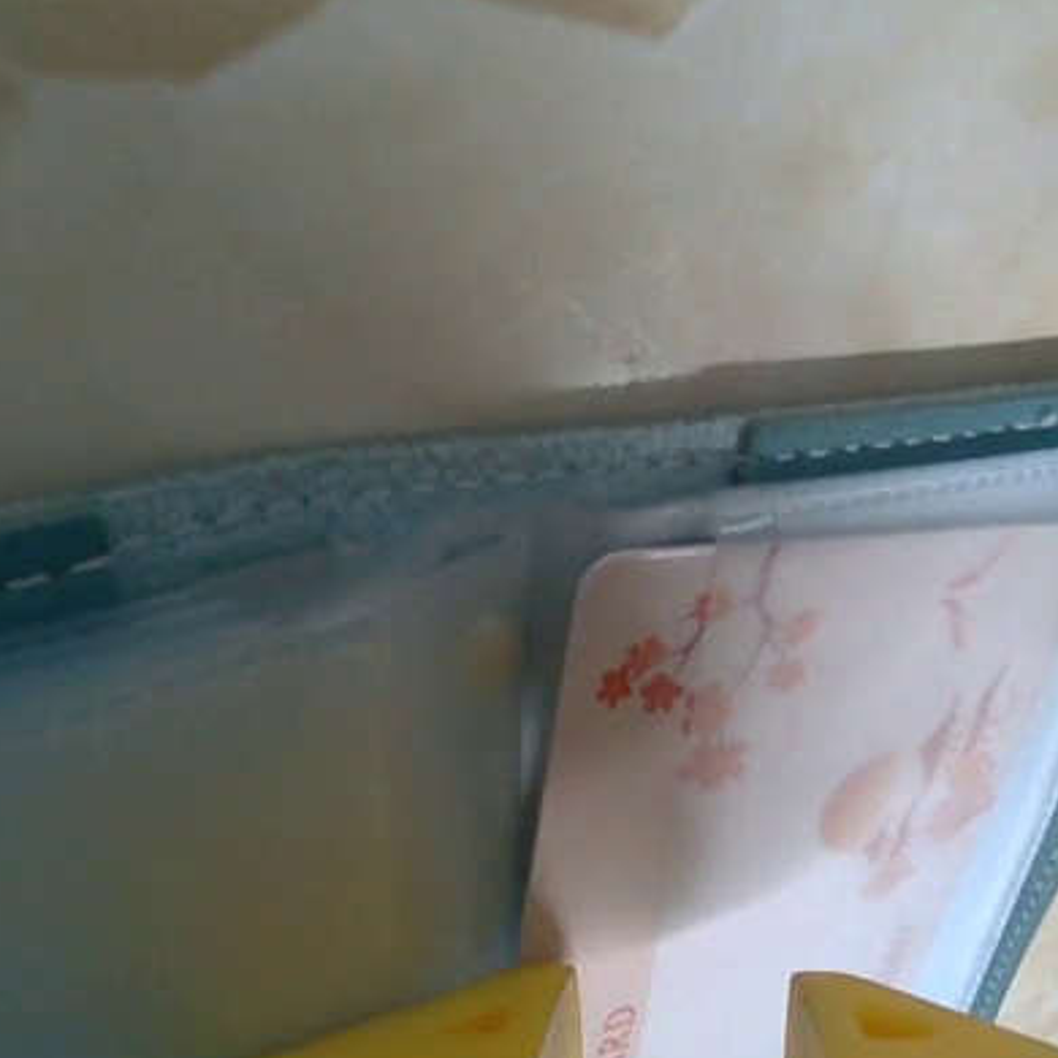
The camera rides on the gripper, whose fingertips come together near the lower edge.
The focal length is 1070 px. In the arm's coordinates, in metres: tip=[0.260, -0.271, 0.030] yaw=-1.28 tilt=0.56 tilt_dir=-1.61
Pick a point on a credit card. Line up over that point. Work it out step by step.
Credit card: pixel (831, 755)
Where the gripper would land: (639, 951)
Gap right in the image ≈ 0.020 m
Gap up in the image ≈ 0.017 m
Image right, in the arm's axes = (cos(yaw), sin(yaw)) = (cos(-1.28), sin(-1.28)) = (0.287, -0.958)
Image up, in the arm's axes = (-sin(yaw), cos(yaw)) = (0.958, 0.287)
Move = gap right × image right + gap up × image up = 0.020 × (0.287, -0.958) + 0.017 × (0.958, 0.287) = (0.022, -0.014) m
New position = tip + move = (0.260, -0.271) + (0.022, -0.014) = (0.282, -0.285) m
Distance to move = √(0.022² + (-0.014)²) = 0.026 m
Lined up before moving (within 0.02 m)? 0.026 ≥ 0.02, so no
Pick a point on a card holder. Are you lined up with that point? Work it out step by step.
Card holder: pixel (994, 427)
Where the gripper would land: (639, 951)
Gap right in the image ≈ 0.035 m
Gap up in the image ≈ 0.045 m
Image right, in the arm's axes = (cos(yaw), sin(yaw)) = (cos(-1.28), sin(-1.28)) = (0.287, -0.958)
Image up, in the arm's axes = (-sin(yaw), cos(yaw)) = (0.958, 0.287)
Move = gap right × image right + gap up × image up = 0.035 × (0.287, -0.958) + 0.045 × (0.958, 0.287) = (0.053, -0.021) m
New position = tip + move = (0.260, -0.271) + (0.053, -0.021) = (0.313, -0.292) m
Distance to move = √(0.053² + (-0.021)²) = 0.057 m
Lined up (within 0.02 m)? 0.057 ≥ 0.02, so no
